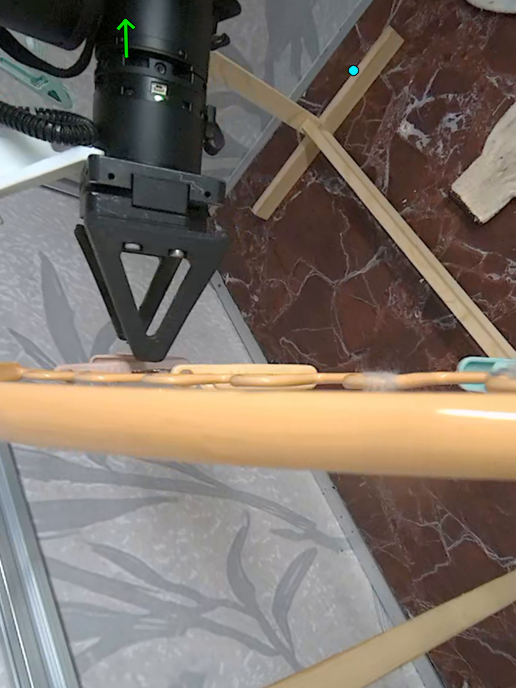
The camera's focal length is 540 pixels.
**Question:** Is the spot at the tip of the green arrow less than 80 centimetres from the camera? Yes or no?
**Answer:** Yes.

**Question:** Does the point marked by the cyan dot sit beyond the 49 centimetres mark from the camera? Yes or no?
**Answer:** Yes.

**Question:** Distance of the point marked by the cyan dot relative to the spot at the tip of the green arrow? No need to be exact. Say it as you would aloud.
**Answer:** Fifty-two centimetres.

